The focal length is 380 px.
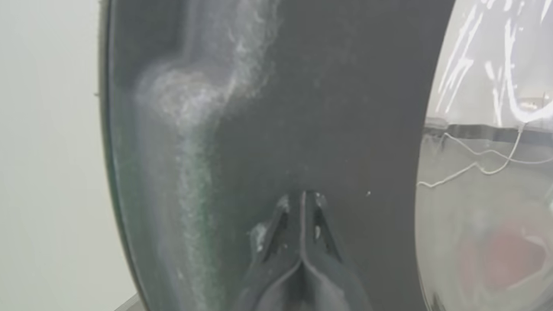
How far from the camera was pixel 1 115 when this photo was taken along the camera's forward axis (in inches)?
25.22

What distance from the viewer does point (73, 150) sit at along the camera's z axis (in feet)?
2.36

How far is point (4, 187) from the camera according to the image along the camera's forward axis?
0.66 metres

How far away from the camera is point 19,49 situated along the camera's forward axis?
63.8 cm

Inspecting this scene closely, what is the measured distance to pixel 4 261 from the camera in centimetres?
68.0

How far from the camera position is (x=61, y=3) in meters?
0.66

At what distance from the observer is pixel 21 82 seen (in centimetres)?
64.8

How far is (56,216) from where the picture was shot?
28.49 inches

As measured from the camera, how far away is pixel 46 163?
0.70 meters
